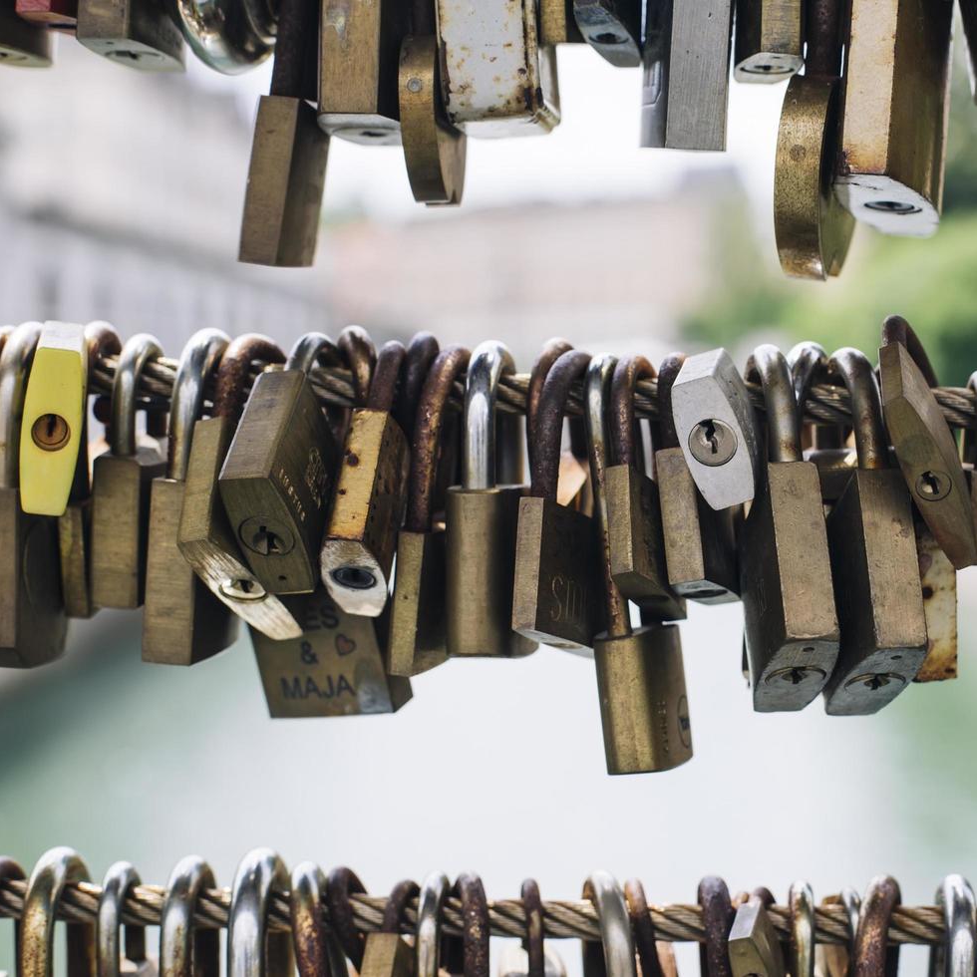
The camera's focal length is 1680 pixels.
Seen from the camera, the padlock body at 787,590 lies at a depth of 29.1 centimeters.
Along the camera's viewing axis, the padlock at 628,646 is 31.3 centimeters out.
